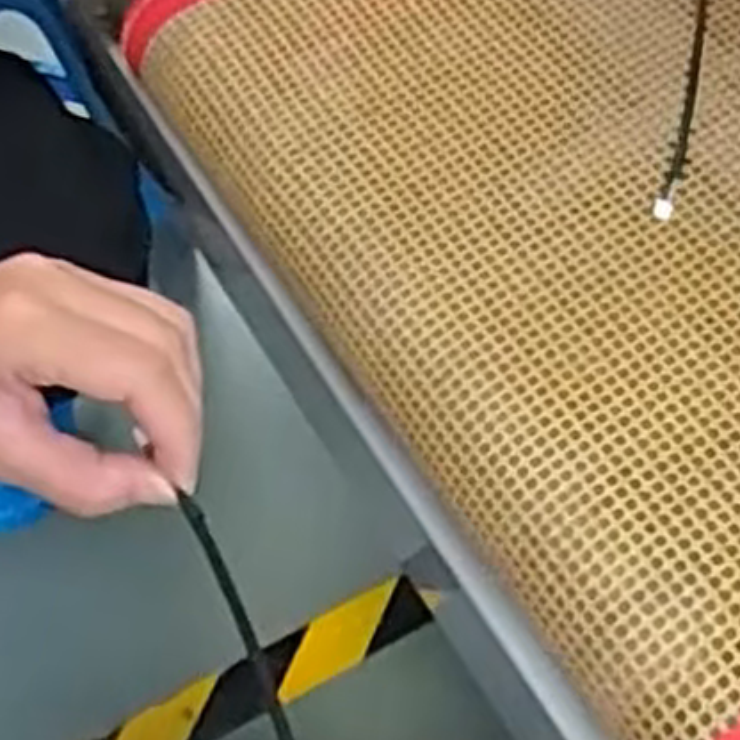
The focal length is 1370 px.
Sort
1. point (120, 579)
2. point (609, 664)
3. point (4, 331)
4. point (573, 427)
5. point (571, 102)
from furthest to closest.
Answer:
1. point (120, 579)
2. point (571, 102)
3. point (573, 427)
4. point (609, 664)
5. point (4, 331)

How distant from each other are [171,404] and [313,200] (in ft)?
0.587

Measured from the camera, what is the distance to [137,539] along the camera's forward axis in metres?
1.087

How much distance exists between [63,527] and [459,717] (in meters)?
0.347

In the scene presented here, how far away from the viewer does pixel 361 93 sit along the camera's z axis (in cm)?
55.2

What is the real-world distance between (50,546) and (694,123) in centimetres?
74.2

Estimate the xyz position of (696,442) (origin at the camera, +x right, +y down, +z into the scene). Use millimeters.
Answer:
(109, 24, 457)

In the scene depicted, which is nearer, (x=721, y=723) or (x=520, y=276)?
(x=721, y=723)

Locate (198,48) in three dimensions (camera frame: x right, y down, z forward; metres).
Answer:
(-0.072, -0.134, 0.571)

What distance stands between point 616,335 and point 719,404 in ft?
0.149

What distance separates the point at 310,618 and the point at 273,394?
17.0 cm

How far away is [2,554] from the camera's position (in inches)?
44.04

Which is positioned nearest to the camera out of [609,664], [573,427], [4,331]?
[4,331]

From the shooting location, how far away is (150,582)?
1.077m

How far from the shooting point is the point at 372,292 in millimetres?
518

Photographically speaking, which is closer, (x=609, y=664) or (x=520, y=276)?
(x=609, y=664)

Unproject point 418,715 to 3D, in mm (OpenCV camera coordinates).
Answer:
(36, 247, 1016)

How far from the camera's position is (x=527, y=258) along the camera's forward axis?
507mm

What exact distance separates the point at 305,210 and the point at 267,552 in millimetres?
560

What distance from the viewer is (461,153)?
0.535 metres

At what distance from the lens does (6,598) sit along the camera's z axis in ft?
3.608

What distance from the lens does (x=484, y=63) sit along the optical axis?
1.797ft

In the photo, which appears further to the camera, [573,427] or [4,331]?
[573,427]
